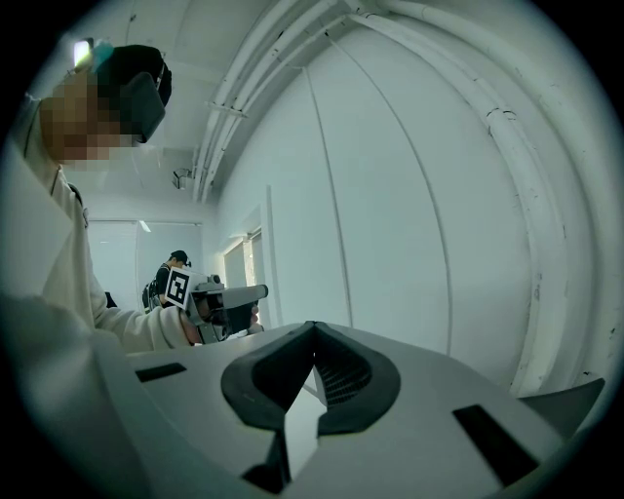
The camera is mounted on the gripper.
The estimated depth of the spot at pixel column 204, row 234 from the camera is 267 cm.
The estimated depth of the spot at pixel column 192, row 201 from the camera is 261 cm.
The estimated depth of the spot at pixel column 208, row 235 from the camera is 271 cm.
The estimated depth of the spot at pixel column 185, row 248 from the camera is 245 cm.
